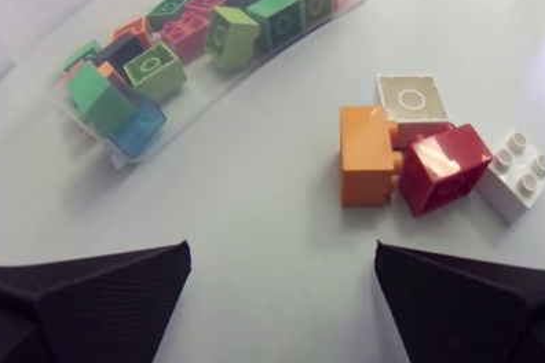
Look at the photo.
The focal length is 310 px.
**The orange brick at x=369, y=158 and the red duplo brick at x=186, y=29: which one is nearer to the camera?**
orange brick

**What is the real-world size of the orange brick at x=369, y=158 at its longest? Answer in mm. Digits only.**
41

